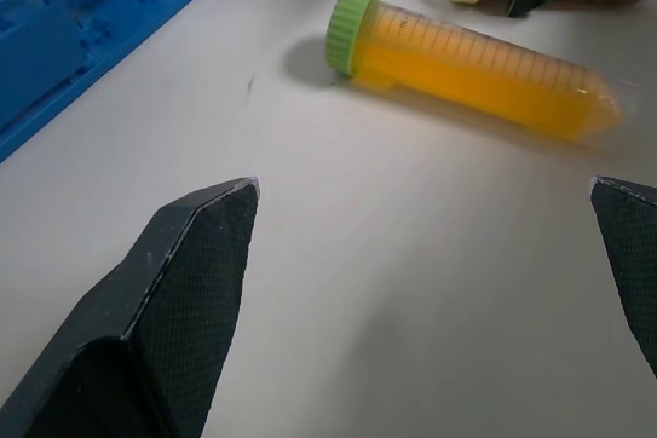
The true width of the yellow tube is 0.027 meters.
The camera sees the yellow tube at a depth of 0.181 meters.
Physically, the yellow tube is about 0.114 meters in length.
